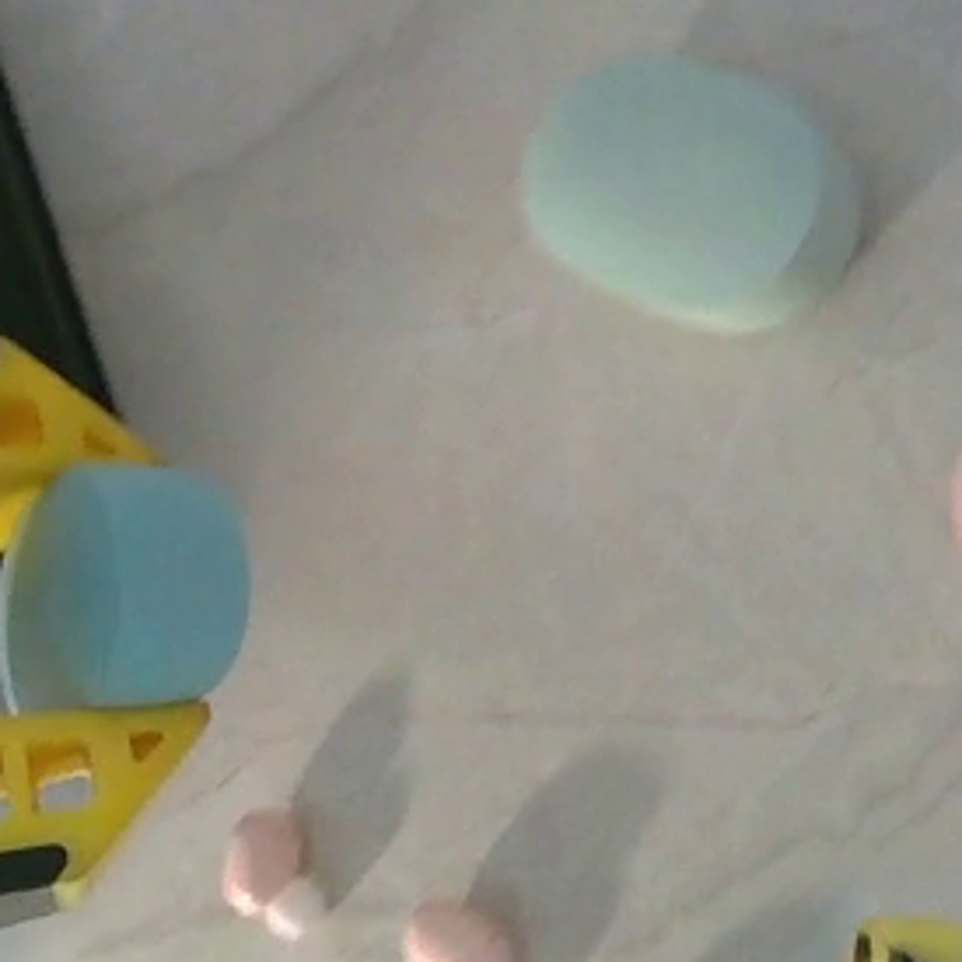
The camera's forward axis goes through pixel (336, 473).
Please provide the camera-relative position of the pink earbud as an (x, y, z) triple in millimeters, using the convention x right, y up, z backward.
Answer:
(-15, -83, -288)
